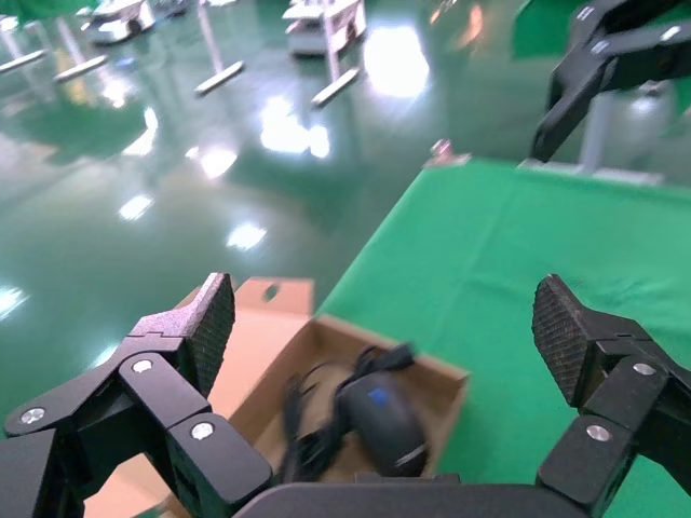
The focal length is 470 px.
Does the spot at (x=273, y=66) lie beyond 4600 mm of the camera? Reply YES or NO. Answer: NO.
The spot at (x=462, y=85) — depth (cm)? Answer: 267 cm.
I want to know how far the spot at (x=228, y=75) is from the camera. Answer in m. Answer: 3.25 m.
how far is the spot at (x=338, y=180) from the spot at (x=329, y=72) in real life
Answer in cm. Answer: 133 cm.
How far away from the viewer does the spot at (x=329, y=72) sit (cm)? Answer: 308 cm.
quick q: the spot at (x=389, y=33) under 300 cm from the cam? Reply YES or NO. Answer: NO.
